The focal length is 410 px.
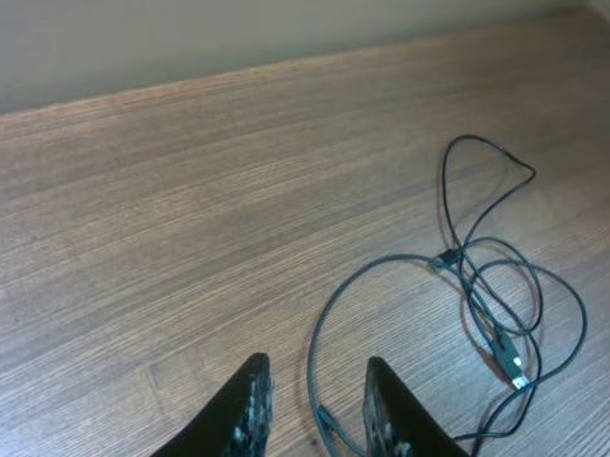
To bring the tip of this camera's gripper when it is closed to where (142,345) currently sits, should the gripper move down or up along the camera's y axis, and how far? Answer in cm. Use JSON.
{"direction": "down", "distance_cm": 5.8}

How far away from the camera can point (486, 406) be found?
357 mm

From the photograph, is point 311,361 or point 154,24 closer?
point 311,361

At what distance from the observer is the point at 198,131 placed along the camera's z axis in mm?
439

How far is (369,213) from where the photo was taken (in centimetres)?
43.2

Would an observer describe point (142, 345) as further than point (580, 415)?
No

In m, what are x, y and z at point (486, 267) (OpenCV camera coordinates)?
(0.193, 0.041, 0.429)

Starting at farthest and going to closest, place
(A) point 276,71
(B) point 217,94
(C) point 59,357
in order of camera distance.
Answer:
(A) point 276,71, (B) point 217,94, (C) point 59,357

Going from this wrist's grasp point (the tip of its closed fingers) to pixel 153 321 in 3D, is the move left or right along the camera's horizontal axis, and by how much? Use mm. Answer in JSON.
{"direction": "left", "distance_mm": 126}

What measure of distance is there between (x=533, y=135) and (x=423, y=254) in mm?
281

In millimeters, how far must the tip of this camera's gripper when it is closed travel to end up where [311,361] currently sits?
263

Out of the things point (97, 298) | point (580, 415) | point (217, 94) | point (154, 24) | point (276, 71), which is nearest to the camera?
point (97, 298)

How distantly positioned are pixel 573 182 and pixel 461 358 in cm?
31.6

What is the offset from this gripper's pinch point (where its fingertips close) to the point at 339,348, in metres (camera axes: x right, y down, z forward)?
(0.028, 0.070, 0.262)

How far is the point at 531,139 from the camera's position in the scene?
55.1 cm

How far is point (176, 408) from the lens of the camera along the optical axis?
0.310 meters

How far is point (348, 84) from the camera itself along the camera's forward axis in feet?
1.721

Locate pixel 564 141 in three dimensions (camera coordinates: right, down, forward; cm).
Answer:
(36.8, -12.3, 56.4)

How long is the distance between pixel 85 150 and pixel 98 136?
2.0 cm

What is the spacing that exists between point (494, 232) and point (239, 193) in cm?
28.5

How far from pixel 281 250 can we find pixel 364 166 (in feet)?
0.476

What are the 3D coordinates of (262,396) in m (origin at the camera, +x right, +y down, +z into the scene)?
(-0.009, 0.034, 0.084)

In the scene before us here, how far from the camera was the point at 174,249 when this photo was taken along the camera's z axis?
0.370m

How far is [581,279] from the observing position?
44.9 cm

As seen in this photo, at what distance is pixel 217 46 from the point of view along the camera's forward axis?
47.2cm

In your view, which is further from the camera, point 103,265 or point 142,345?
point 103,265

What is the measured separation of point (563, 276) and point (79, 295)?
48.4 centimetres
